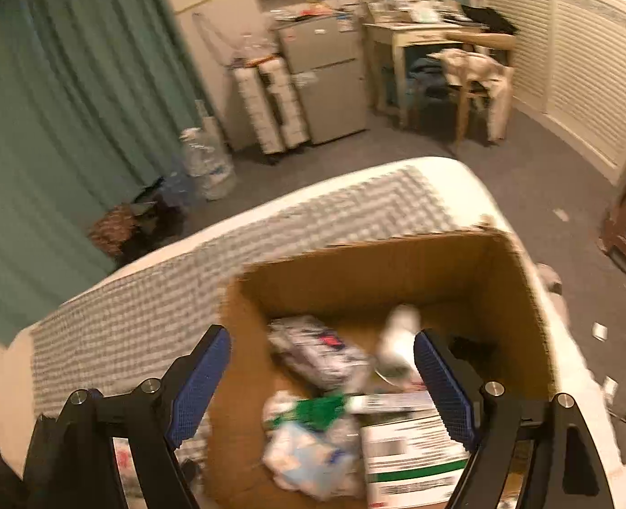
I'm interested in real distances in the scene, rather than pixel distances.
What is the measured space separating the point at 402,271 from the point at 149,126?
2.04m

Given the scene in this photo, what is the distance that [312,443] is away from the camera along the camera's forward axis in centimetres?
20.0

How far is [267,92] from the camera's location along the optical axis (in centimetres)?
132.5

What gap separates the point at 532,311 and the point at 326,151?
1.59m

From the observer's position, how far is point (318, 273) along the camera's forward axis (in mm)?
261

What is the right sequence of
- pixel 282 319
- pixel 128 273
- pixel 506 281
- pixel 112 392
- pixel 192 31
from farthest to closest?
pixel 192 31, pixel 128 273, pixel 112 392, pixel 282 319, pixel 506 281

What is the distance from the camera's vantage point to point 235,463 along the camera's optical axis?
0.610 feet

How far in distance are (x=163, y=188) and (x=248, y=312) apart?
60.37 inches

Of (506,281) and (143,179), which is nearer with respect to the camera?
(506,281)

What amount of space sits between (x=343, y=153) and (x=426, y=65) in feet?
2.34

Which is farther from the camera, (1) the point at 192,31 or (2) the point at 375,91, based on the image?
(2) the point at 375,91

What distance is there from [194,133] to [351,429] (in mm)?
1499

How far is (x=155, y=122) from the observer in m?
1.58

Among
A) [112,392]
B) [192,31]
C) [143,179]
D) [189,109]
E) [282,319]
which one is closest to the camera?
[282,319]

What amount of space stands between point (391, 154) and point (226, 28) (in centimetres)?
130.0

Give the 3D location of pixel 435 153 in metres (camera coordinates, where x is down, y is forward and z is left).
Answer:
(-0.566, 1.383, -0.680)

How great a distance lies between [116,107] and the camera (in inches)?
54.08

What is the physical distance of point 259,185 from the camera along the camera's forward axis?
1558 millimetres

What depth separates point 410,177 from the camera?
0.45 m

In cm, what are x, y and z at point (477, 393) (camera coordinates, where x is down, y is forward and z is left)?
(4.1, 6.5, -4.8)

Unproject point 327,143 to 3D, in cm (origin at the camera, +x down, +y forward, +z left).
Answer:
(-70.2, 166.5, -8.9)

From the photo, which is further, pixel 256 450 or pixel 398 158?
pixel 398 158

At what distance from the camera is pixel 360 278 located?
27.0 centimetres
